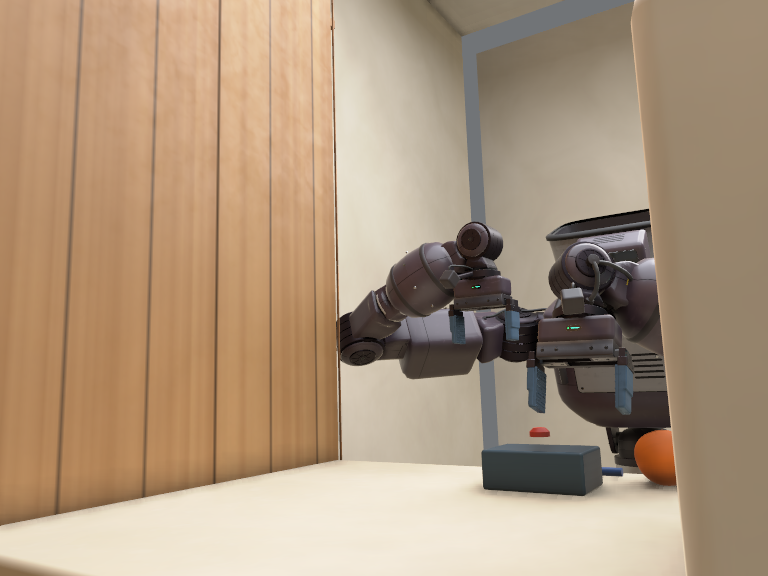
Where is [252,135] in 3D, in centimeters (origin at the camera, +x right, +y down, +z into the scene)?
(-22.6, -26.2, 106.7)

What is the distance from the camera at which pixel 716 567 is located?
0.797 ft

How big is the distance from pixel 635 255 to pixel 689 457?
1052 mm

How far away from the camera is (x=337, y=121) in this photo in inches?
79.00

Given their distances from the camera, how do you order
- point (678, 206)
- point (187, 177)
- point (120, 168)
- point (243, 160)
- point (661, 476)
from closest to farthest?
point (678, 206)
point (661, 476)
point (120, 168)
point (187, 177)
point (243, 160)

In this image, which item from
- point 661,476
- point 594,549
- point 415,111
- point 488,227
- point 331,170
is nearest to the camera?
point 594,549

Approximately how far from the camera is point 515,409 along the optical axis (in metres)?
2.854

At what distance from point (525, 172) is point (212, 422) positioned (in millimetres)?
2362

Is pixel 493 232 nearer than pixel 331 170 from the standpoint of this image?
Yes

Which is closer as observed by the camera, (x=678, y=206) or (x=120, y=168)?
(x=678, y=206)

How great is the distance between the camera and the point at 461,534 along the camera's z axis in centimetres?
56.3

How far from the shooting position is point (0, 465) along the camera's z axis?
671mm

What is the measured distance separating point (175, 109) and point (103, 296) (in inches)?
12.30

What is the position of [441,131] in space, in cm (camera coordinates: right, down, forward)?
(24.8, -67.4, 267.3)

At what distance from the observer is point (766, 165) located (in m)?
0.249

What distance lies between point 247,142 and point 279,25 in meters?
0.270

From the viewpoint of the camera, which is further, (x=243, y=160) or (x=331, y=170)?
(x=331, y=170)

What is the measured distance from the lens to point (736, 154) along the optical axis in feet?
0.838

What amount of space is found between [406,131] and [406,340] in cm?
130.3

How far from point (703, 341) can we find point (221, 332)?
0.803 m

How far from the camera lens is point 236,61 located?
1.054 m

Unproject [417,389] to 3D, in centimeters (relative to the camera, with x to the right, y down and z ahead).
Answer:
(12.2, 36.9, 225.6)

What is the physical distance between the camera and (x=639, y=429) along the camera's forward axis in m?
1.374
